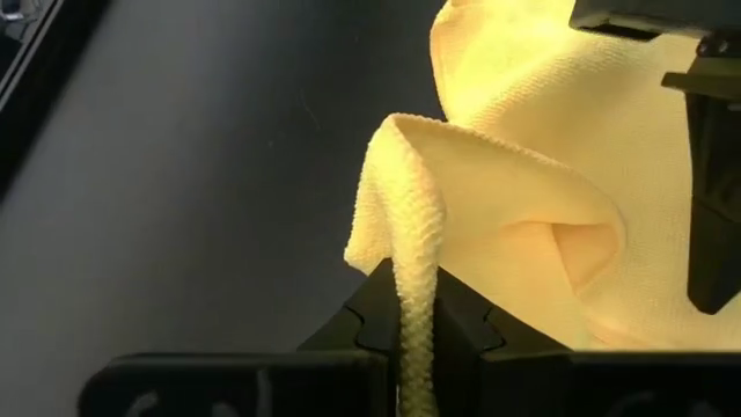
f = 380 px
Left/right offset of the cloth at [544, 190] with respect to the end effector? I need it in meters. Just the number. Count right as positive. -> 0.056
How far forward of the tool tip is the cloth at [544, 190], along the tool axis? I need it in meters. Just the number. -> 0.043
